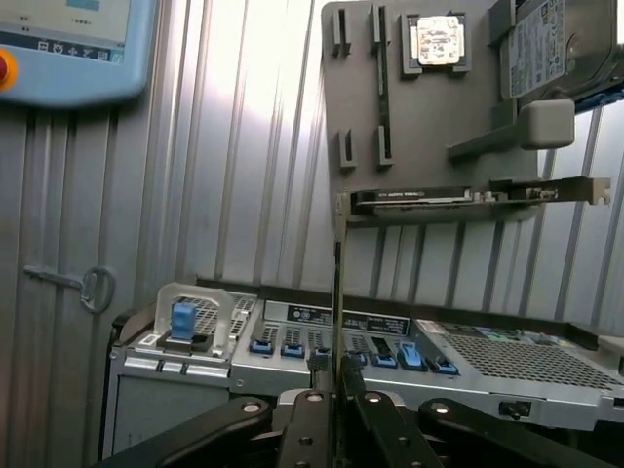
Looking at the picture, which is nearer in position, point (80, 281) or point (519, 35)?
point (519, 35)

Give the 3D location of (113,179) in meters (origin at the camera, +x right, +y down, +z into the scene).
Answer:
(-0.196, -0.058, 0.378)

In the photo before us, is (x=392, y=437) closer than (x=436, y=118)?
Yes

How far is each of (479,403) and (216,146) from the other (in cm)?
30.9

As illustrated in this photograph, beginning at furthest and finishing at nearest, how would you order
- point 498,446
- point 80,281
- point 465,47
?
point 80,281
point 465,47
point 498,446

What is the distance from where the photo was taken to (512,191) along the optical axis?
34.3cm

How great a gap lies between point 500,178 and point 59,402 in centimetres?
50.6

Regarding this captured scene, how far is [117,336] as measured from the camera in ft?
0.735

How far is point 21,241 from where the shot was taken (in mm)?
381

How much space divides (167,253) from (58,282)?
0.371 feet

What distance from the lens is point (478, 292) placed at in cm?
39.7

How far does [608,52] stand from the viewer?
239mm

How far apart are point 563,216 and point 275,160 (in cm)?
30.1

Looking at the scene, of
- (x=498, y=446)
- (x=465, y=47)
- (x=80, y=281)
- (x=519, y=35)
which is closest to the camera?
(x=498, y=446)

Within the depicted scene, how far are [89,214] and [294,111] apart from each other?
0.229 meters

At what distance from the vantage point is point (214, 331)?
0.256 metres

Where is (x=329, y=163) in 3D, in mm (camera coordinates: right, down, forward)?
(18, -75, 381)

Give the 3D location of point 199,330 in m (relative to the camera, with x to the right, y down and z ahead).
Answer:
(-0.074, 0.061, 0.256)

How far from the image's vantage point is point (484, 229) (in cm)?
39.3

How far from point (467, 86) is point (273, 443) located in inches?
14.83

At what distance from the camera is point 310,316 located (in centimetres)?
37.6

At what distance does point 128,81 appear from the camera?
334 mm

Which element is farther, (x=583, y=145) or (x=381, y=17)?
(x=583, y=145)
